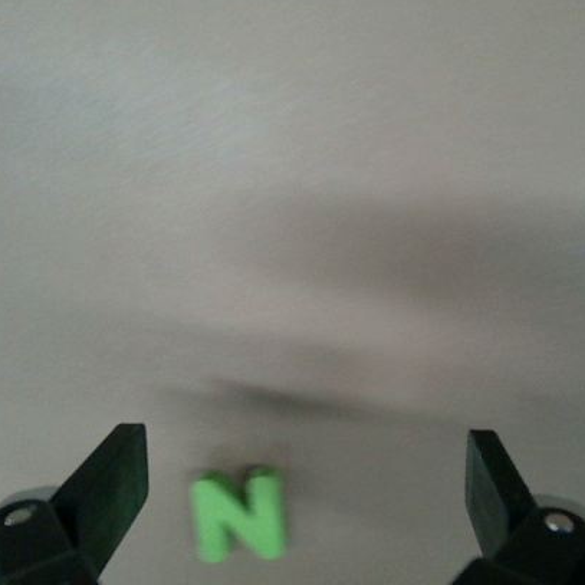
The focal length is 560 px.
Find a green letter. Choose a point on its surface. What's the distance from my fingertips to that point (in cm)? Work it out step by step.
Where the fingertips would meet: at (307, 456), depth: about 16.4 cm
Green letter: at (224, 513), depth: about 20.2 cm
Forward = object depth - fingertip depth = 20.2 - 16.4 = 3.8 cm
Right of the fingertips: about -3.2 cm
Down from the fingertips: about 3.5 cm
Straight-line distance = sqrt(forward^2 + right^2 + down^2) = sqrt(3.8^2 + (-3.2)^2 + 3.5^2) = 6.1 cm
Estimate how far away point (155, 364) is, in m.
0.20
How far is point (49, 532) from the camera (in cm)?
10.0
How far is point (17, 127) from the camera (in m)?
0.20
